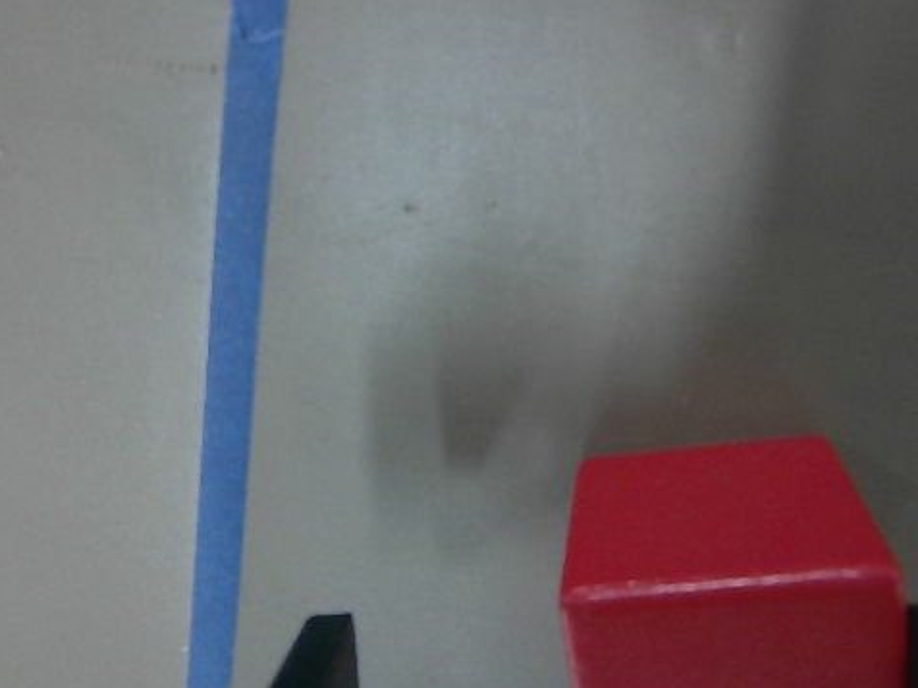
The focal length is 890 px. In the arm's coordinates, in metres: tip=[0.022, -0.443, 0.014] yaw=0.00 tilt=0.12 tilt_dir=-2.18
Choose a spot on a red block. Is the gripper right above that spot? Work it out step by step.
Red block: at (733, 584)
Going straight down, the gripper lands at: (622, 630)
Gap right in the picture ≈ 0.016 m
Gap up in the picture ≈ 0.025 m
Picture right, in the arm's axes = (cos(yaw), sin(yaw)) = (cos(0.00), sin(0.00)) = (1.000, 0.000)
Picture up, in the arm's axes = (-sin(yaw), cos(yaw)) = (0.000, 1.000)
Move = gap right * picture right + gap up * picture up = 0.016 * (1.000, 0.000) + 0.025 * (0.000, 1.000) = (0.016, 0.025) m
Goal = tip + move = (0.022, -0.443) + (0.016, 0.025) = (0.038, -0.418) m
Length of the move = sqrt(0.016^2 + 0.025^2) = 0.030 m
Lined up (within 0.02 m)? 0.030 >= 0.02, so no
